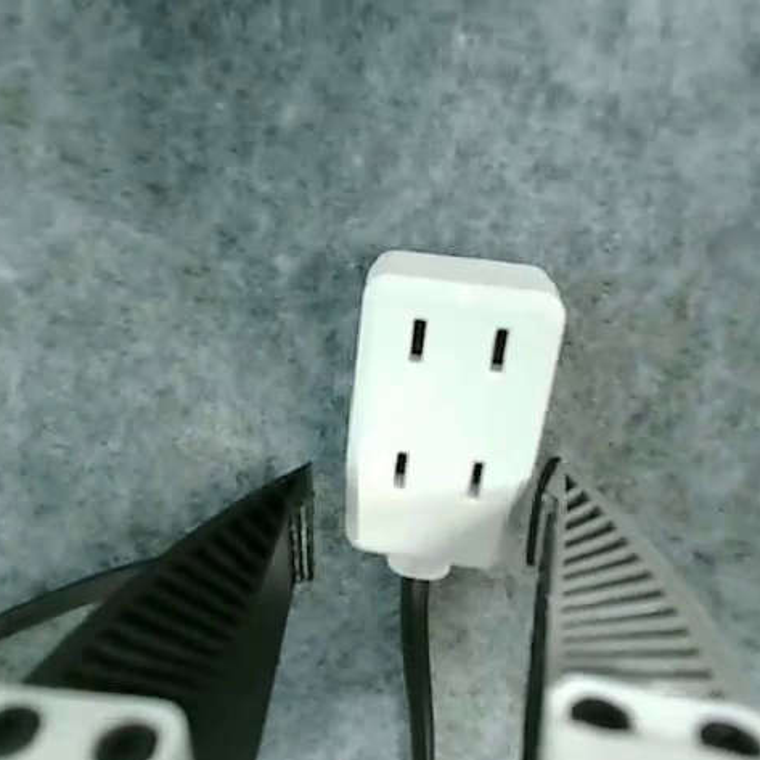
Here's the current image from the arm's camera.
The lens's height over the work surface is 124 millimeters.
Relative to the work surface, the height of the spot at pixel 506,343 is 20 millimeters.
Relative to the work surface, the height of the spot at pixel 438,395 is 20 millimeters.
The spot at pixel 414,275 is 19 millimeters above the work surface.
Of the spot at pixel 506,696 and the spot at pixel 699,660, the spot at pixel 699,660 is higher.
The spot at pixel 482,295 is 20 millimeters above the work surface.
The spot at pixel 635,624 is 48 millimeters above the work surface.
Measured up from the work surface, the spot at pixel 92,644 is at 58 millimeters.
